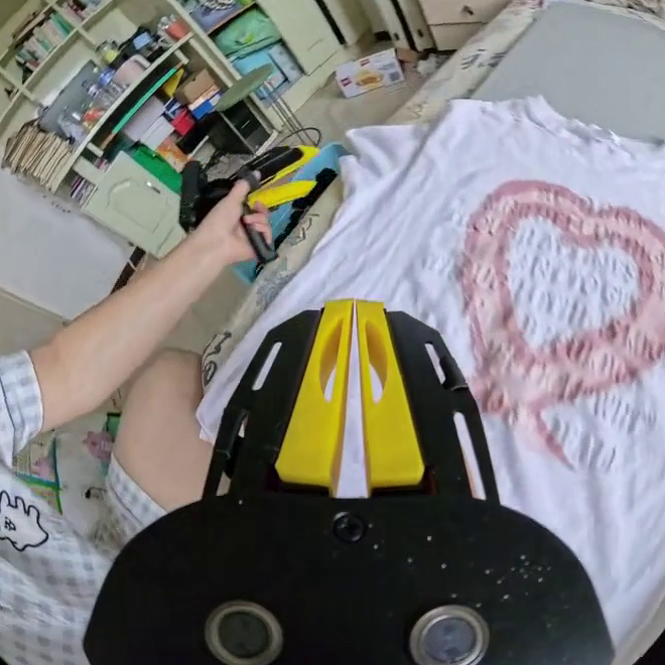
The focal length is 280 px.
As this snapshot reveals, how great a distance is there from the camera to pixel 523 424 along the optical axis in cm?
22.6

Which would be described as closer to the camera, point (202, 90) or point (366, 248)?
point (366, 248)

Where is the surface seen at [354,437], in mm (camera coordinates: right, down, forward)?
(23, 115, 299)

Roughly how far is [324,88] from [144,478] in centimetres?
273.2

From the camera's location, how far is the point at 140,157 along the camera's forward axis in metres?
1.552

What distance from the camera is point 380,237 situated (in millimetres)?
369

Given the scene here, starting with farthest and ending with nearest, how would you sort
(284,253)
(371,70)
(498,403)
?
1. (371,70)
2. (284,253)
3. (498,403)

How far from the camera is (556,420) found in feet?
0.690

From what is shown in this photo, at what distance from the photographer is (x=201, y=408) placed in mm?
425

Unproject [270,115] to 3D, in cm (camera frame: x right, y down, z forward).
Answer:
(-51.9, -169.2, 180.1)

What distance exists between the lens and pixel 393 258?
0.349m

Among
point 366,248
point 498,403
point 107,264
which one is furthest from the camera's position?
point 107,264

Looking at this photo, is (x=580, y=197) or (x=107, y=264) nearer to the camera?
(x=580, y=197)

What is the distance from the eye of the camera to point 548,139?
11.17 inches

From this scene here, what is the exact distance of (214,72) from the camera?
1.371 m

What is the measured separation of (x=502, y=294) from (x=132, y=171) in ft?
7.280

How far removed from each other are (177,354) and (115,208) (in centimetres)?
178.8

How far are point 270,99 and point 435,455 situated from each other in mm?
2615

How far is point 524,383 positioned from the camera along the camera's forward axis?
0.774 feet

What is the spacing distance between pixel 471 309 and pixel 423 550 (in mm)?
283

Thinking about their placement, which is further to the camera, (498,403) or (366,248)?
(366,248)

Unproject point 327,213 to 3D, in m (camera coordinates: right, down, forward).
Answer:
(-0.009, -0.202, 0.454)

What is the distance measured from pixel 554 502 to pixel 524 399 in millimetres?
108
